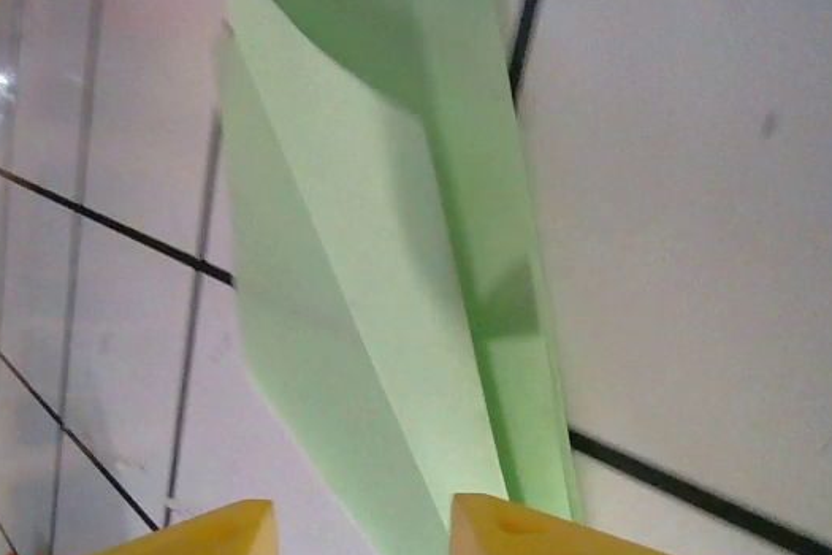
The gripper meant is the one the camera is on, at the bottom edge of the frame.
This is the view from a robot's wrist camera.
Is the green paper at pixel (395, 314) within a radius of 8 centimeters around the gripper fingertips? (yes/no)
Yes.

